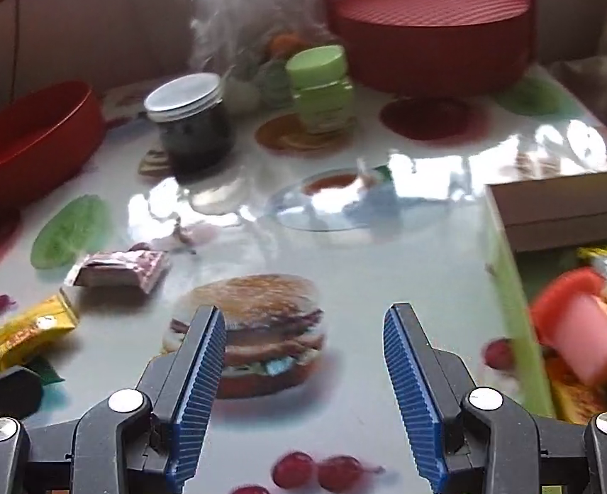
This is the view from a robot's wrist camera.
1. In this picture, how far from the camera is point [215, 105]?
34.5 centimeters
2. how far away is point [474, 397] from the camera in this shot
7.9 centimeters
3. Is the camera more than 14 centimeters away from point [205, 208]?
yes
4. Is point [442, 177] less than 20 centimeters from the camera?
no
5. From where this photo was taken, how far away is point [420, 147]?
32.6 centimeters
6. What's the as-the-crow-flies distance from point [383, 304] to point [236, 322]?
8.2 centimeters
